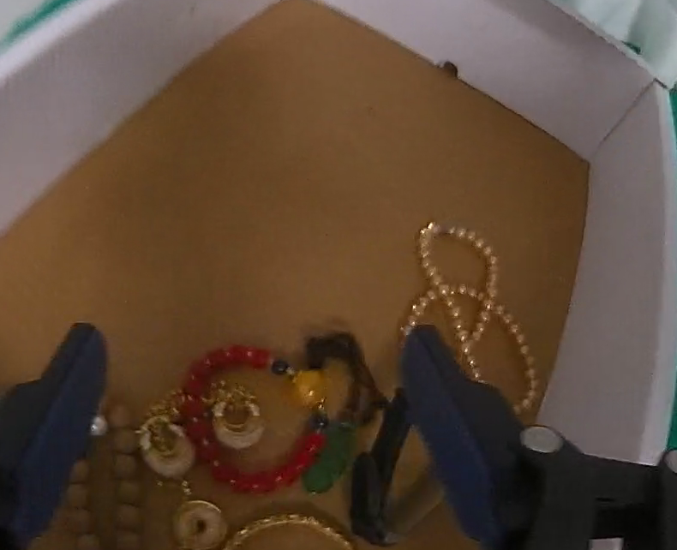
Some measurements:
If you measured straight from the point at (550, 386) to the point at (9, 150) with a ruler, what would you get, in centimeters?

31.1

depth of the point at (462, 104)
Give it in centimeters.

38.7

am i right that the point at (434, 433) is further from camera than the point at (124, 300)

No.

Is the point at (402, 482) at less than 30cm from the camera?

Yes.

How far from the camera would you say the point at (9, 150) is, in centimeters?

20.0

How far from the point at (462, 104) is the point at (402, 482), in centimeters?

27.8

